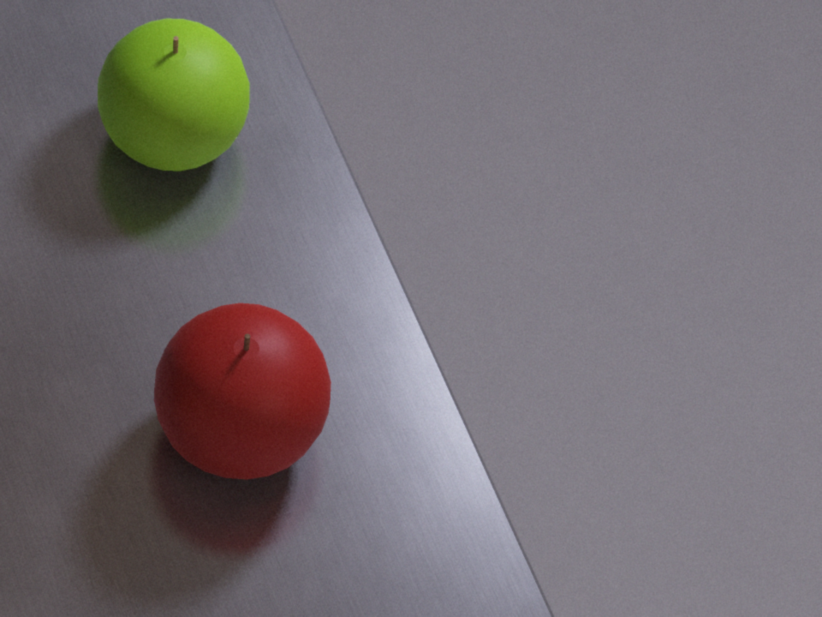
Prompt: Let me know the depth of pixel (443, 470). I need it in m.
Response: 1.3

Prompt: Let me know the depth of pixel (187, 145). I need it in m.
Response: 1.3

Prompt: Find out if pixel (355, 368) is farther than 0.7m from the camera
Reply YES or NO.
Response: YES

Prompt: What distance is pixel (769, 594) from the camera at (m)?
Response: 2.2

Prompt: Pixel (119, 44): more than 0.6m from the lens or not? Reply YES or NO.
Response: YES

